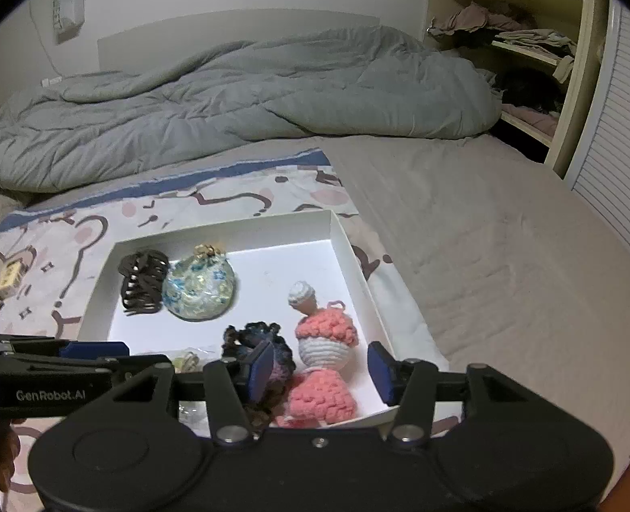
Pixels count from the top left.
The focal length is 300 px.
Where in the image do you see the doll, and how far from the camera (in cm)? (Use "skip" if it's out of view.)
(x=323, y=356), 23.1 centimetres
Find a plain taupe sheet and give the pixel. (Use "skip" if it's out of view.)
(x=498, y=252)
Depth-wise, the point at (x=395, y=151) or the point at (x=422, y=264): which comes first?
The point at (x=422, y=264).
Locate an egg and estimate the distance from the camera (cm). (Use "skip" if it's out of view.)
skip
Can the camera see the rumpled grey duvet right now?
Yep.
